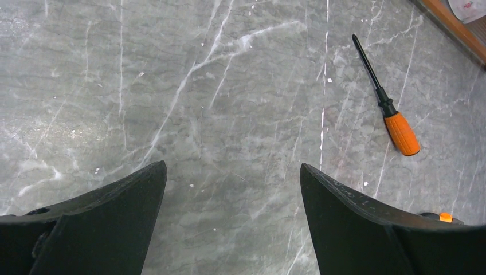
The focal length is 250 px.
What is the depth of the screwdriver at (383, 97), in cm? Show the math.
Actual size ≈ 18.5 cm
Edges: (352, 35), (412, 154)
Size in pixels = √((412 - 352)² + (154 - 35)²) = 133 px
Depth = focal length · actual size / size in pixels = 250 · 18.5 / 133 = 34.8 cm
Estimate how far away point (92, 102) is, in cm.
17.8
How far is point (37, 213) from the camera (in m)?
0.074
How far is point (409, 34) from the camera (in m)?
0.410
